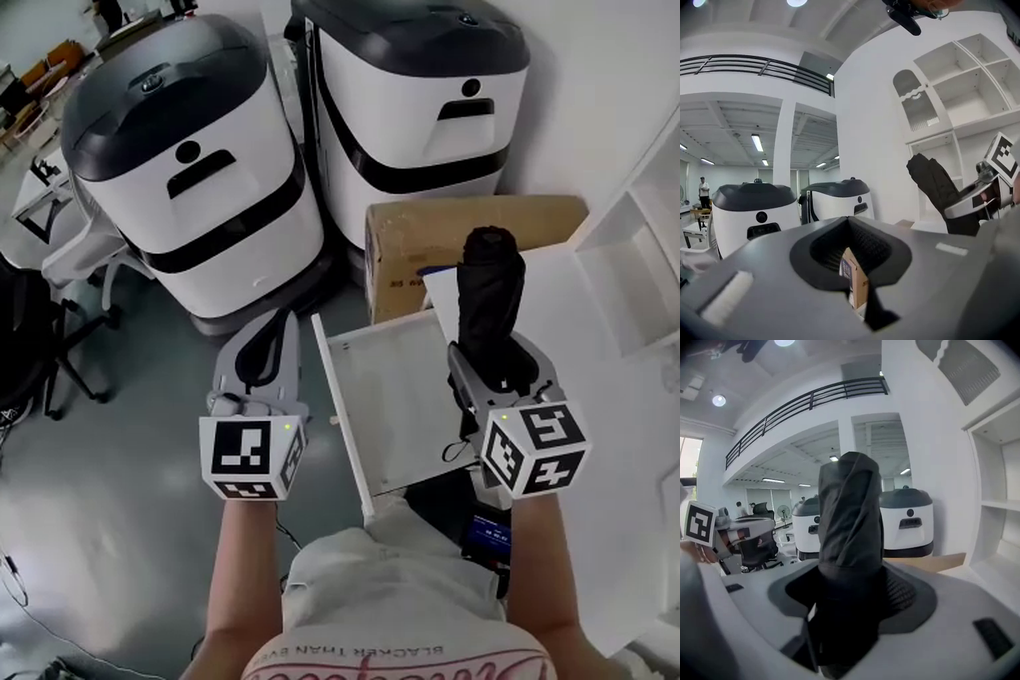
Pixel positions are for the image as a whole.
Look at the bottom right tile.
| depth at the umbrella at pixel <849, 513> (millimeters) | 83 |
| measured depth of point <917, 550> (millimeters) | 607 |
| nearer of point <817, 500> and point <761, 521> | point <761, 521> |
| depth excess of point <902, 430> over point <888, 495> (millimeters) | 1225 |
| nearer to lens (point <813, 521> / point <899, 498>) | point <899, 498> |
